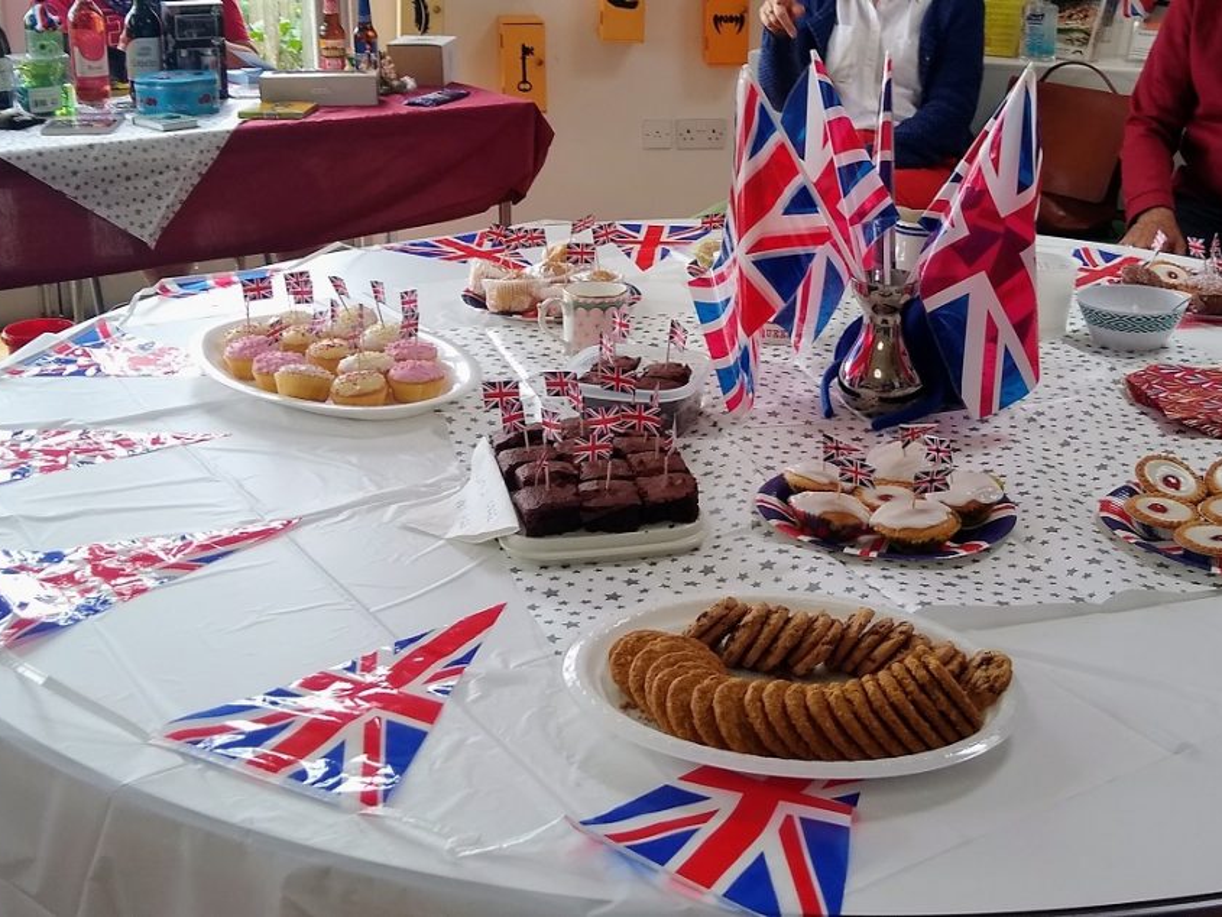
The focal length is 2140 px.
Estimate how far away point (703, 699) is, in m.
1.50
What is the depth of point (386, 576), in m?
1.74
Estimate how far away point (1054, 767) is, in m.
1.52
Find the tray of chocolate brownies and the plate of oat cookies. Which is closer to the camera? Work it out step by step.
Tray of chocolate brownies: pixel (597, 493), depth ≈ 179.8 cm
Plate of oat cookies: pixel (791, 686), depth ≈ 151.0 cm
Comparison: 151.0 < 179.8
Closer: plate of oat cookies
